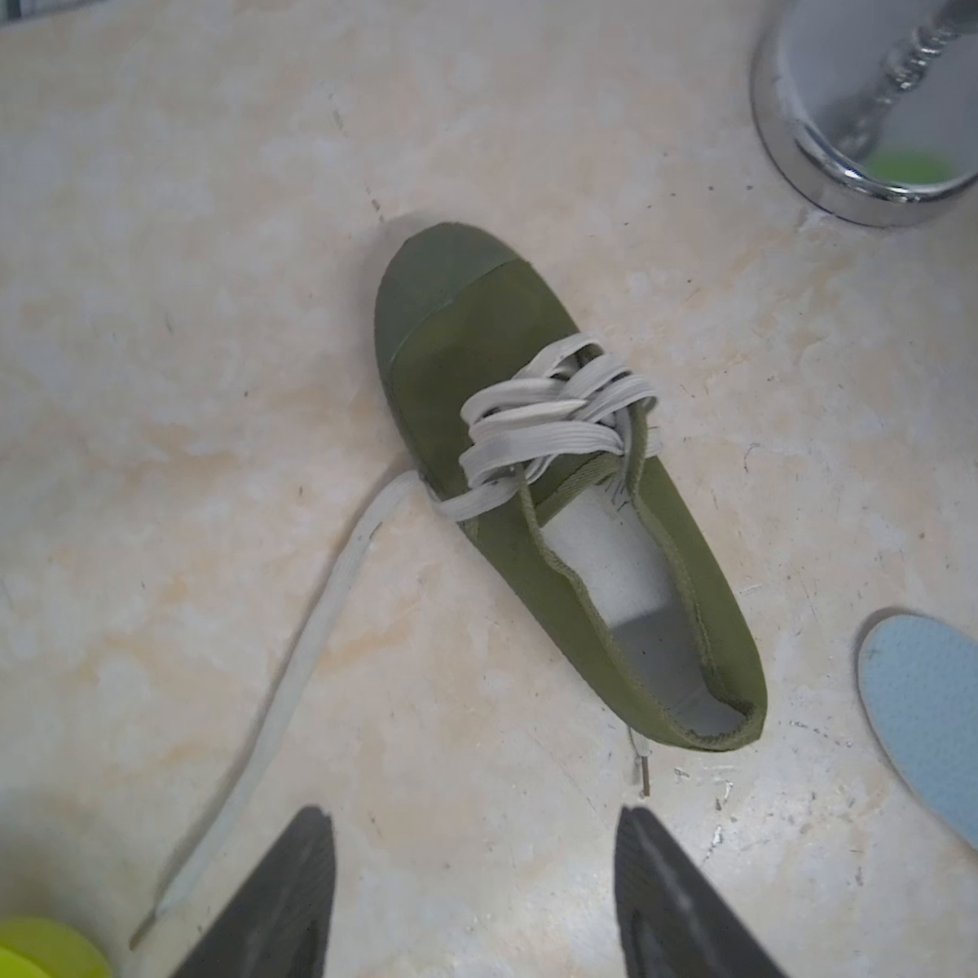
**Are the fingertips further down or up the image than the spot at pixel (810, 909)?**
up

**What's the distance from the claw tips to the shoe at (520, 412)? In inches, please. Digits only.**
5.4

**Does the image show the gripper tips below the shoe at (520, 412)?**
yes

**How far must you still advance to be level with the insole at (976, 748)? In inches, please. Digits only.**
5.3

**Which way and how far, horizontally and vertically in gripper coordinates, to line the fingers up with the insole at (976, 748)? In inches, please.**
right: 10.5; down: 5.5

